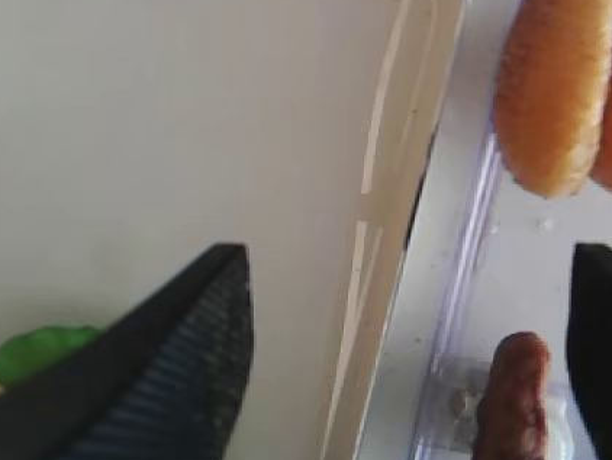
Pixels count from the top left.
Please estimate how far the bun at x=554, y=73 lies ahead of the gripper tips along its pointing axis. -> Something like 9.1 cm.
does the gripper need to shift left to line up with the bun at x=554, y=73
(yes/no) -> No
